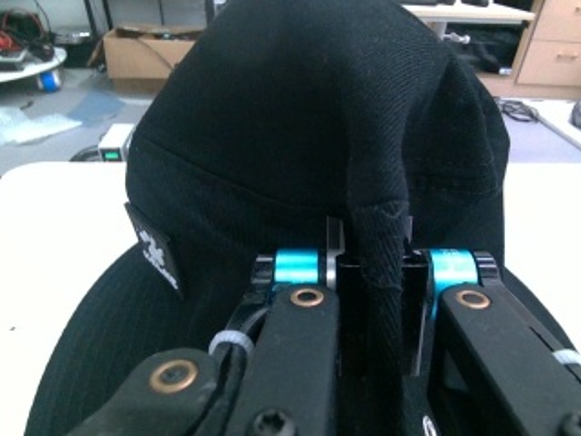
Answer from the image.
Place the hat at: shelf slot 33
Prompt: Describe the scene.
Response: A robot gripper with black links and shiny blue parts is at a black bucket-style hat on a white table, with a fold of the fabric between its jaws. Behind the table is a cluttered room with a cardboard box on the floor, cables and wooden drawers.

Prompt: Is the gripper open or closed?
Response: Mostly closed, around a fabric fold

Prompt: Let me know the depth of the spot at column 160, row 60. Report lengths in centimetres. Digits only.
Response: 223.6

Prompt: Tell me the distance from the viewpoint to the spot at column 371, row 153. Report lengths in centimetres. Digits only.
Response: 8.0

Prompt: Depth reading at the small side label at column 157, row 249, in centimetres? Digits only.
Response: 13.5

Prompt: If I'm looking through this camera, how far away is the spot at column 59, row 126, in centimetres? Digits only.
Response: 196.7

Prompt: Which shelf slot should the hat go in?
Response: The hat should go in shelf slot 33.

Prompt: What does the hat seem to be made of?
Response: Woven fabric

